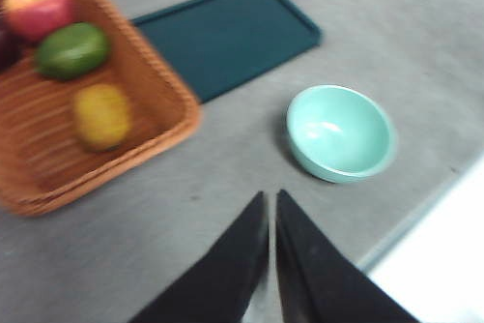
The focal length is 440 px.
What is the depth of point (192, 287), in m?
0.076
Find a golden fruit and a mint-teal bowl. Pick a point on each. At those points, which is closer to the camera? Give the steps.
Golden fruit: at (102, 115), depth ≈ 43.5 cm
Mint-teal bowl: at (340, 133), depth ≈ 52.8 cm
Comparison: 43.5 < 52.8
Answer: golden fruit
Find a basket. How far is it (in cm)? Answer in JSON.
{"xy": [14, 166], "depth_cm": 41.8}
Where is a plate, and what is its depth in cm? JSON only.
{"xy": [228, 37], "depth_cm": 61.3}
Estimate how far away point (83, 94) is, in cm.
44.1
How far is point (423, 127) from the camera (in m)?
0.584
